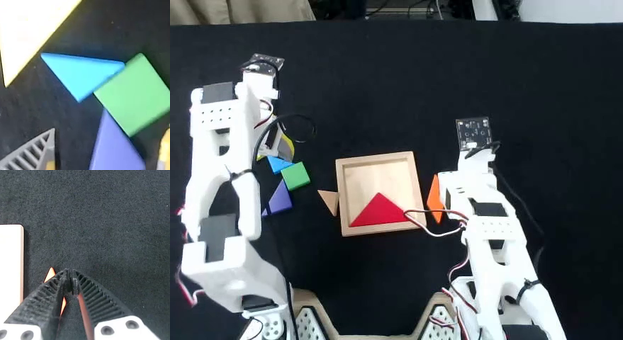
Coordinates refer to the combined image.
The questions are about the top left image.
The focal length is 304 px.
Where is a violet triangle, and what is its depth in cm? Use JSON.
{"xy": [112, 167], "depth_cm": 18.4}
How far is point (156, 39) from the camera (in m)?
0.168
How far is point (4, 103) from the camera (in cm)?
18.5
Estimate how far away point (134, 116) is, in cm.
17.4
